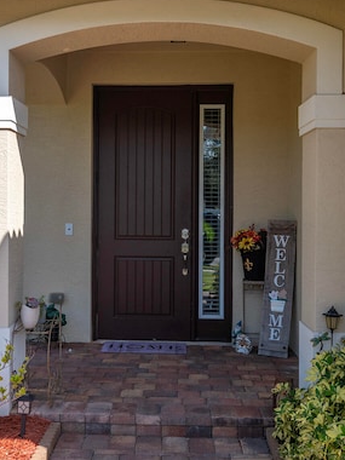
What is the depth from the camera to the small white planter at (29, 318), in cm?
384.2
